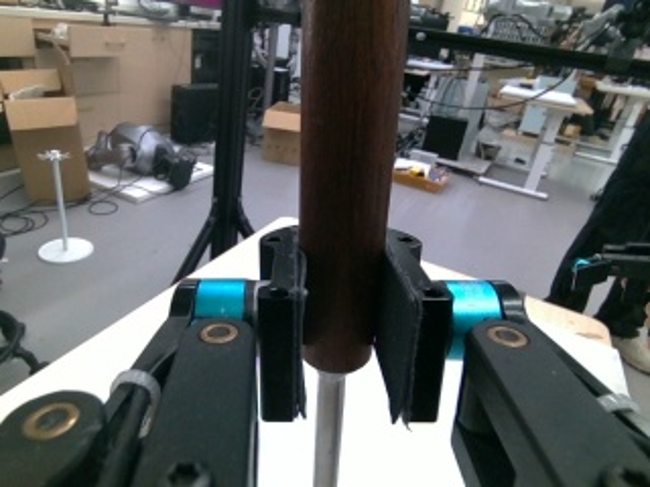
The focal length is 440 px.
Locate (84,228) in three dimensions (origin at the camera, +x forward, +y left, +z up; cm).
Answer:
(196.3, 111.6, 7.1)

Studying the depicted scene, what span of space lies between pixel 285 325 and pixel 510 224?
10.073ft

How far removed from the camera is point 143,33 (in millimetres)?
2844

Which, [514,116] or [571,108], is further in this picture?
[514,116]

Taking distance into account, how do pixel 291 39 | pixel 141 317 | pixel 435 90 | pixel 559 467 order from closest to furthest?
pixel 559 467 → pixel 141 317 → pixel 291 39 → pixel 435 90

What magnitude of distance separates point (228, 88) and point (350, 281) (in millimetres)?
1449

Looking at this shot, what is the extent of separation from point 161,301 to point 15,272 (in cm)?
138.7

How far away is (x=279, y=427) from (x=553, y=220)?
10.329 ft

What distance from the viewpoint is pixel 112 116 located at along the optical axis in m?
2.80

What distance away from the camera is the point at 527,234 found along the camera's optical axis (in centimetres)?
278.8

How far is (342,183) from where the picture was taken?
0.283 feet

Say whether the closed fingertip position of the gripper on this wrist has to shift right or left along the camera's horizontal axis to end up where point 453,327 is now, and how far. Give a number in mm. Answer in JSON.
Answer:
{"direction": "right", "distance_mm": 22}

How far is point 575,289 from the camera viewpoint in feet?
1.43

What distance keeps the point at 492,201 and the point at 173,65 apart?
2.55 metres

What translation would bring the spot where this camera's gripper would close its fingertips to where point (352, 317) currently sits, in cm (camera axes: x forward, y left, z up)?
(-1.7, -0.5, -0.9)

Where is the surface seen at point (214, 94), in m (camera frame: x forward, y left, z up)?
(3.340, 0.855, 1.151)

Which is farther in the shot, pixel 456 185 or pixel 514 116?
pixel 514 116

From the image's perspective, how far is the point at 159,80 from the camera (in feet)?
10.21

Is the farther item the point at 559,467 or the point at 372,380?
the point at 372,380

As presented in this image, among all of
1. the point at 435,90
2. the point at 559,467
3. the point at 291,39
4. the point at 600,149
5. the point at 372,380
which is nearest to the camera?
the point at 559,467

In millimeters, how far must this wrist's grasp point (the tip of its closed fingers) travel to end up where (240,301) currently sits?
38

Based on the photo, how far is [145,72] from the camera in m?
2.97

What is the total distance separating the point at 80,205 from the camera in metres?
2.16

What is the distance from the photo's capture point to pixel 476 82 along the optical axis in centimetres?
380.0

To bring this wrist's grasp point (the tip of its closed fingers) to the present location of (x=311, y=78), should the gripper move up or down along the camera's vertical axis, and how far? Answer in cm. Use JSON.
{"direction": "up", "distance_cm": 3.8}

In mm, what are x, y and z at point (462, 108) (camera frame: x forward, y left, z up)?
(3787, -1144, 1135)
